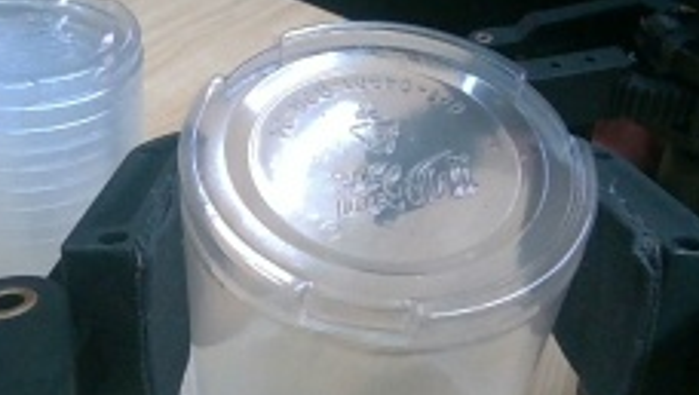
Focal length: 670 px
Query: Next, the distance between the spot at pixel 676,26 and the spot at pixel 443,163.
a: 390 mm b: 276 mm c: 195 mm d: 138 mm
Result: d
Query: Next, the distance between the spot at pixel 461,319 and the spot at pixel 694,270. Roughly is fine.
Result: 26 mm
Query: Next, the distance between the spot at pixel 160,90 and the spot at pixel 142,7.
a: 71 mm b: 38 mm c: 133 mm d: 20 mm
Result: c
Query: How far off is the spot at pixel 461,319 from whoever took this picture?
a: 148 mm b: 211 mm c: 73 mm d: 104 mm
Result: c
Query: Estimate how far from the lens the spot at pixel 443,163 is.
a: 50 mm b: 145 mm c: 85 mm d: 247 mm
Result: c
